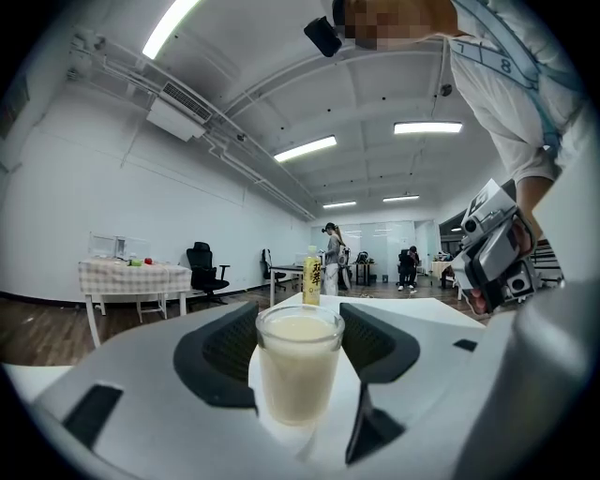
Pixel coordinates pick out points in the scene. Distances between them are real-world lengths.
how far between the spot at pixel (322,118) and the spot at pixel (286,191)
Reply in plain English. The spot at pixel (322,118) and the spot at pixel (286,191) are 2.7 m apart.
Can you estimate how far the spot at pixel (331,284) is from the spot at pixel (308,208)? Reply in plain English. The spot at pixel (308,208) and the spot at pixel (331,284) are 4.6 m apart.
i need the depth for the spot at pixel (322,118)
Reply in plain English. Along the camera's viewing axis, the spot at pixel (322,118) is 2.3 m out.
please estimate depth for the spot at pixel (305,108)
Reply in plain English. Relative to the camera, the spot at pixel (305,108) sits at a depth of 2.1 m.
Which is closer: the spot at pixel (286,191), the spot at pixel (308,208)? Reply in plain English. Between the spot at pixel (286,191) and the spot at pixel (308,208), the one that comes first in depth is the spot at pixel (286,191).
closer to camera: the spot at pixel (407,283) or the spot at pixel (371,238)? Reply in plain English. Of the spot at pixel (371,238) and the spot at pixel (407,283), the one nearer the lens is the spot at pixel (407,283).
